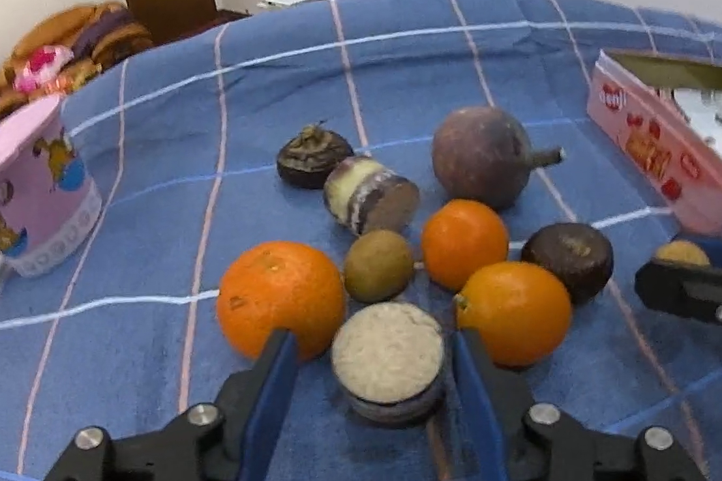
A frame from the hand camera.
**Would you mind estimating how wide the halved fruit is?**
0.032 metres

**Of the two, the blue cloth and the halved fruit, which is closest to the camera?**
the halved fruit

